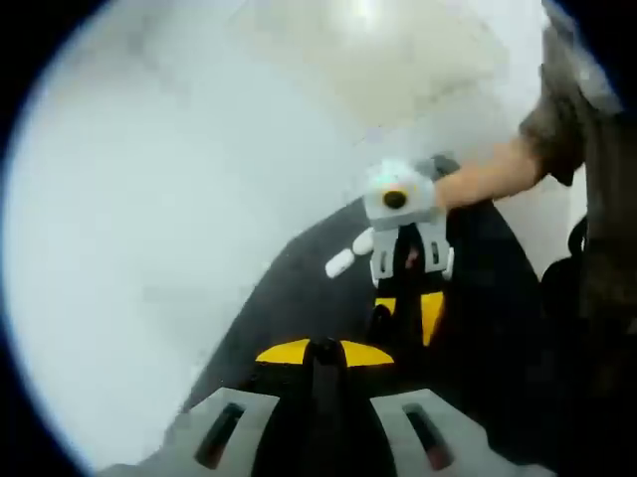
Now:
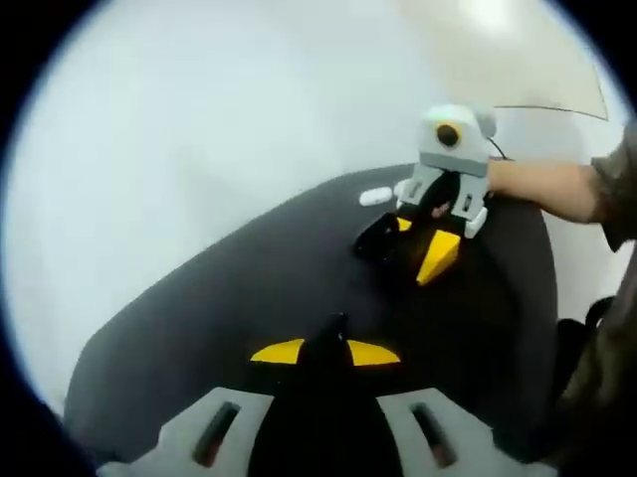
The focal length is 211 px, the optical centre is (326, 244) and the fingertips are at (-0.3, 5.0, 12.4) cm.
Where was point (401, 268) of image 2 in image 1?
[408, 345]
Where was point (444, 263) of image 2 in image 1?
[439, 320]
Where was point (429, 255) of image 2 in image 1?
[424, 321]
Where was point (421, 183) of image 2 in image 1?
[385, 251]
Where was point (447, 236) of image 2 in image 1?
[432, 296]
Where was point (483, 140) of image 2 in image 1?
[426, 182]
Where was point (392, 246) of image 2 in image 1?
[393, 331]
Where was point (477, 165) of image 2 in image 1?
[430, 212]
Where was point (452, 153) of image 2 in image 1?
[403, 211]
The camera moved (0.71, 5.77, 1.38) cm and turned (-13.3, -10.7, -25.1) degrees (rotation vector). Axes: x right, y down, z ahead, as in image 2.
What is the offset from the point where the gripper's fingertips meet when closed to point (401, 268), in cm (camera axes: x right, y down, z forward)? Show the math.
In image 1: (408, 345)
Lens distortion: too large to triangulate
Estimated depth ≈ 17.0 cm
Right of the camera ≈ 6.4 cm
Down from the camera ≈ 2.0 cm
Offset = (right, down, depth) − fingertips = (6.4, 2.0, 17.0) − (-0.3, 5.0, 12.4) = (6.7, -3.0, 4.6) cm
Would the fingertips close on that exact spot? no
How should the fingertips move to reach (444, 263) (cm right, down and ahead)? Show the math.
In image 1: (439, 320)
Lens distortion: too large to triangulate
Estimated depth ≈ 15.1 cm
Right of the camera ≈ 9.5 cm
Down from the camera ≈ 1.5 cm
Offset = (right, down, depth) − fingertips = (9.5, 1.5, 15.1) − (-0.3, 5.0, 12.4) = (9.8, -3.5, 2.7) cm
Would the fingertips close on that exact spot? no
